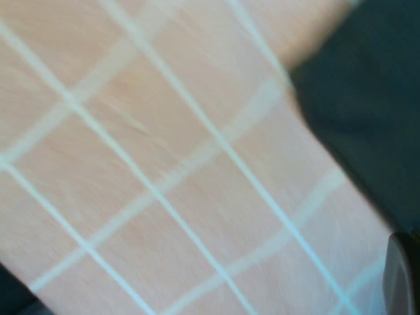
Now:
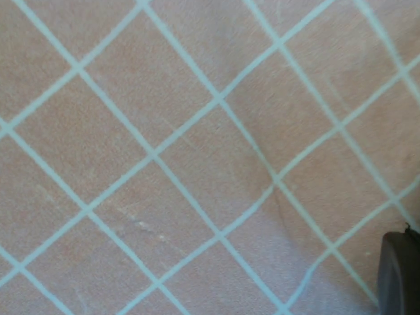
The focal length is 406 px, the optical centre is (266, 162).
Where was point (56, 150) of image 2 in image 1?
[37, 30]
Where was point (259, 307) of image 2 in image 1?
[263, 223]
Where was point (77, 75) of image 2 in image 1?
out of view
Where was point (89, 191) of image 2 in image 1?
[76, 80]
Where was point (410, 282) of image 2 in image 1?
on the gripper
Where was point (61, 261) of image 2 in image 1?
[47, 158]
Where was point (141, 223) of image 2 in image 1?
[134, 121]
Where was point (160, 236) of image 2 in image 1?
[156, 138]
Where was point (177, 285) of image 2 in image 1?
[174, 193]
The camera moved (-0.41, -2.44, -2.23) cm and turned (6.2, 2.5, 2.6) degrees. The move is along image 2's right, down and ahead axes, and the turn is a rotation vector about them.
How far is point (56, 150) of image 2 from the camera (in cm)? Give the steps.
Match in image 1: (37, 30)
Lens distortion: small
Corrected for the turn = (37, 30) rotated by (-6.2, -2.5, -2.6) degrees = (15, 85)
Disparity in y = 85 - 150 = -65 px
Pixels from centre = 85 - 162 = -77 px
Depth = (focal length · move down - pixels from centre · move ahead) / disparity = (406 · (-2.44) - (-77) · (-2.23)) / (-65) = (-990.64 - 171.71) / (-65) = -1162.35 / (-65) = 17.9 cm
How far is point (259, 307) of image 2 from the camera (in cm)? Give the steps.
Match in image 1: (263, 223)
Lens distortion: small
Corrected for the turn = (263, 223) rotated by (-6.2, -2.5, -2.6) degrees = (249, 269)
Disparity in y = 269 - 307 = -38 px
Pixels from centre = 269 - 162 = 107 px
Depth = (focal length · move down - pixels from centre · move ahead) / disparity = (406 · (-2.44) - 107 · (-2.23)) / (-38) = (-990.64 - (-238.61)) / (-38) = -752.03 / (-38) = 19.8 cm
